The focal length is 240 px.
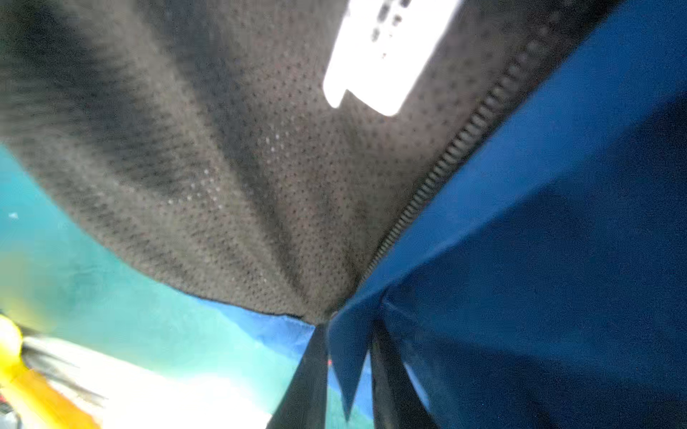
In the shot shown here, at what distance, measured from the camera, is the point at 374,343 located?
0.083 m

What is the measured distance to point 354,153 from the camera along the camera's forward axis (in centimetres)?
6.2

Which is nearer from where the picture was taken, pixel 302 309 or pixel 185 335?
pixel 302 309

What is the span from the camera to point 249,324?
0.374ft

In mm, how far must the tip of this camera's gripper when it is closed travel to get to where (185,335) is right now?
93

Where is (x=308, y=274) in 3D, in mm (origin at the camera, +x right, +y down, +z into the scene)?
(-13, 26, 90)

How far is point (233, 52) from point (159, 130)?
0.026 metres

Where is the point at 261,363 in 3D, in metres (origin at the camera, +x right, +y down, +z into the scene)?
(-0.042, 0.078, 0.123)

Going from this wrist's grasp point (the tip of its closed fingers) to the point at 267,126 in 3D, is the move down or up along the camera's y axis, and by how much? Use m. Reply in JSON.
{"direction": "up", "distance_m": 0.068}

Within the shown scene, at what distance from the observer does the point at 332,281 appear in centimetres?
9.0

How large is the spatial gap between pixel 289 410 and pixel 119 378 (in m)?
0.188

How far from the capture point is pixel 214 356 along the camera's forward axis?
0.130 m

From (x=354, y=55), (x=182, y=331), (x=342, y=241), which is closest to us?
(x=354, y=55)

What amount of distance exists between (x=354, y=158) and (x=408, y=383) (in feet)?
0.190

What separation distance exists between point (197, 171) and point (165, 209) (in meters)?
0.014

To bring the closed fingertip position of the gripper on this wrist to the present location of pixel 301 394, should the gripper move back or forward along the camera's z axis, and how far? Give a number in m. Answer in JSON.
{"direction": "back", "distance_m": 0.033}

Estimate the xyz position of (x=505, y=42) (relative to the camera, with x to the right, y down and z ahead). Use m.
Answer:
(0.033, -0.030, 0.048)

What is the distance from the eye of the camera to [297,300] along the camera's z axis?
9.8cm

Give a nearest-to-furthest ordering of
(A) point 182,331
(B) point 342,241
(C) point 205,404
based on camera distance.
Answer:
1. (B) point 342,241
2. (A) point 182,331
3. (C) point 205,404

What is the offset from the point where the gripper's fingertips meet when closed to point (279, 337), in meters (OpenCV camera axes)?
(-0.029, 0.009, 0.018)

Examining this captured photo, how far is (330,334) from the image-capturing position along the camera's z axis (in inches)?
2.95

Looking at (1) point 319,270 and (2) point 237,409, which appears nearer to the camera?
(1) point 319,270

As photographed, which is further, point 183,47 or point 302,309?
point 302,309

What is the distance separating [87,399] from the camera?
188 millimetres

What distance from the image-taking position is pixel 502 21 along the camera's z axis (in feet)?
0.155
